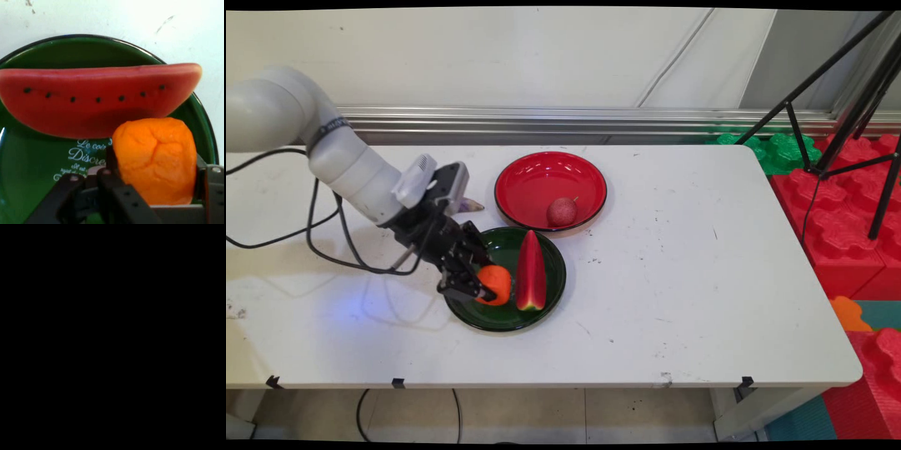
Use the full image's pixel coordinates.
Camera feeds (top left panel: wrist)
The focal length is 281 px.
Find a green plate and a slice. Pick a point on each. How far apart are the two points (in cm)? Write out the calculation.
Green plate: pixel (4, 158), depth: about 25.5 cm
Slice: pixel (92, 100), depth: about 21.3 cm
Offset in the image plane: about 9.5 cm
Depth offset = 25.5 - 21.3 = 4.2 cm
Total distance = sqrt(offset in the image plane^2 + depth offset^2) = sqrt(9.5^2 + 4.2^2) = 10.4 cm
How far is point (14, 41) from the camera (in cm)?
29.2
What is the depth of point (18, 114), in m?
0.216
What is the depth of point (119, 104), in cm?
22.0
